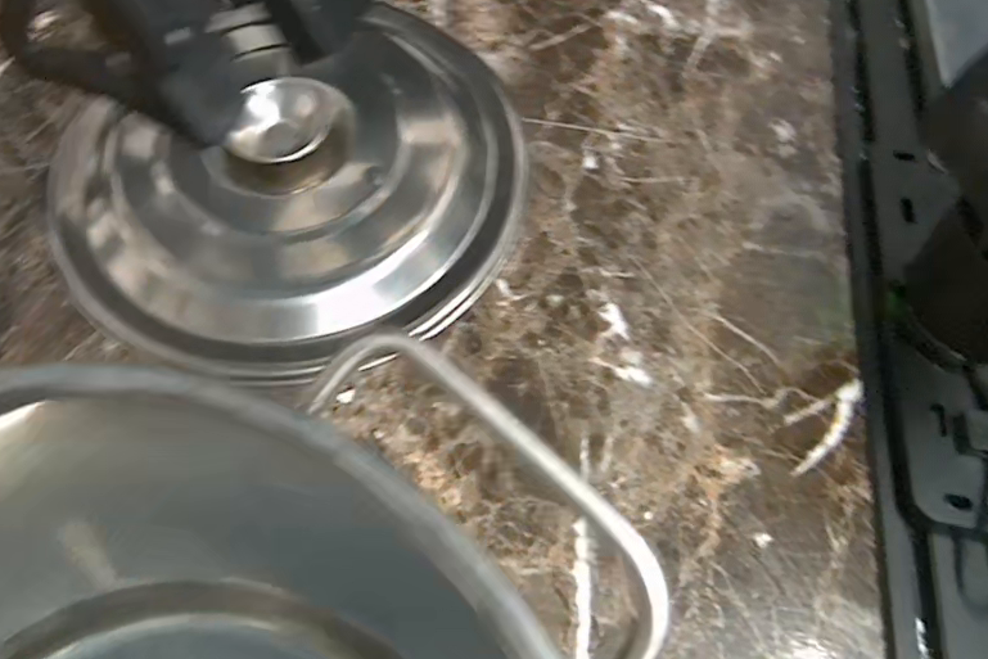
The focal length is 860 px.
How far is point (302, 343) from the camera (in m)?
0.417
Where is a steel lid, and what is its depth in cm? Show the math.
Position in the image: (338, 226)
Edge pixels: (68, 285), (520, 129)
Apparent span = sqrt((520 - 68)**2 + (285 - 129)**2) = 478 px
Real span ~ 25.6 cm
Distance from the camera = focal length * real span / apparent span = 860 * 25.6 / 478 = 46.1 cm
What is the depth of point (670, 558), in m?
0.355
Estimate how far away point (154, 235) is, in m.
0.450
